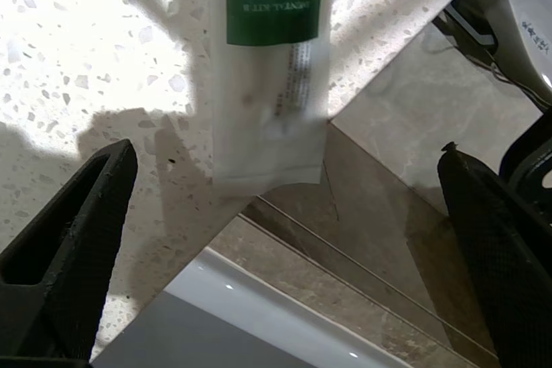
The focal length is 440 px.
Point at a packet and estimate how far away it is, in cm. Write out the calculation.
Position in the image: (268, 89)
Edges: (214, 66), (329, 66)
Size in pixels = 329 − 214 = 115 px
Real size ≈ 3.7 cm
Distance = focal length × real size / size in pixels = 440 × 3.7 / 115 = 14.2 cm
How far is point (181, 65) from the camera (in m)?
0.141
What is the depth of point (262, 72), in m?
0.131
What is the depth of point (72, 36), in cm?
13.5
